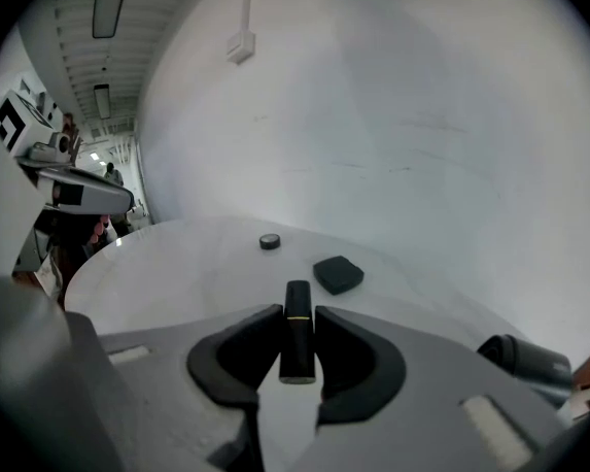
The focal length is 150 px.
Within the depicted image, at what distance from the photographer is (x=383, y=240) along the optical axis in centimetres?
32.0

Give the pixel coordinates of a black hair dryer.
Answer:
[525, 358]

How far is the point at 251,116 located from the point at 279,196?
26.1 cm

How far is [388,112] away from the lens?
0.703ft

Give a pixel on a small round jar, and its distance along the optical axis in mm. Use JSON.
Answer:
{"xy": [268, 241], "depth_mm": 353}

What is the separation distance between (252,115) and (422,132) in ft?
1.44

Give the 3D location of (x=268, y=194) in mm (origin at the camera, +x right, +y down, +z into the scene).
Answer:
(-84, -129, 468)

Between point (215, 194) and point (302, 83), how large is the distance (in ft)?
1.86

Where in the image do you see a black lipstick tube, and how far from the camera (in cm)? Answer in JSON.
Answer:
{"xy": [296, 328], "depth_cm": 10.2}

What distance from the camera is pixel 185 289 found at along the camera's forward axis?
0.807ft

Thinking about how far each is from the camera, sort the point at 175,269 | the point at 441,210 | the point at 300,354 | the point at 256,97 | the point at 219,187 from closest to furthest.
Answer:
the point at 300,354, the point at 441,210, the point at 175,269, the point at 256,97, the point at 219,187

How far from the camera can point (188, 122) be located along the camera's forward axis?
0.60 m

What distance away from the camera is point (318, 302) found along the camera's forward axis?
0.22m

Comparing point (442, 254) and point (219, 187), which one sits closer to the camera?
point (442, 254)

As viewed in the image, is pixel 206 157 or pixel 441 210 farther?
pixel 206 157

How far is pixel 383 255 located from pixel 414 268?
3.11 inches

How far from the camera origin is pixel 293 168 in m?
0.38

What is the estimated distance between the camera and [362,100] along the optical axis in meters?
0.23

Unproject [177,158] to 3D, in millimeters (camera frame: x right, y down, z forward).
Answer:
(-773, -499, 812)

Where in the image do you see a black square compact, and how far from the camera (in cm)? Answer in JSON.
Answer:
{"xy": [337, 274], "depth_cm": 24.0}

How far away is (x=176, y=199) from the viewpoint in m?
1.08
